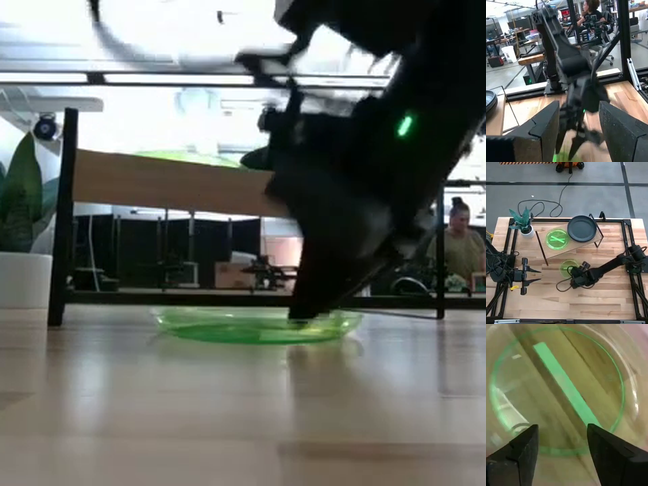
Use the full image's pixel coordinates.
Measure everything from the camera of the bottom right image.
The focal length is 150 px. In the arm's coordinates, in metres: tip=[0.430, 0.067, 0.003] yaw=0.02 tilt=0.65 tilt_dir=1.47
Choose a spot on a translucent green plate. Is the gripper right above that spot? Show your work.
Translucent green plate: at (556, 391)
Where the gripper would land: (562, 431)
Error right in the picture ≈ -0.004 m
Error up in the picture ≈ 0.034 m
Picture right, in the arm's axes = (cos(yaw), sin(yaw)) = (cos(0.02), sin(0.02)) = (1.000, 0.020)
Picture up, in the arm's axes = (-sin(yaw), cos(yaw)) = (-0.020, 1.000)
Move = error right × picture right + error up × picture up = -0.004 × (1.000, 0.020) + 0.034 × (-0.020, 1.000) = (-0.005, 0.034) m
Goal = tip + move = (0.430, 0.067) + (-0.005, 0.034) = (0.425, 0.101) m
Length of the move = √((-0.005)² + 0.034²) = 0.034 m
Lined up (within 0.02 m)? 0.034 ≥ 0.02, so no
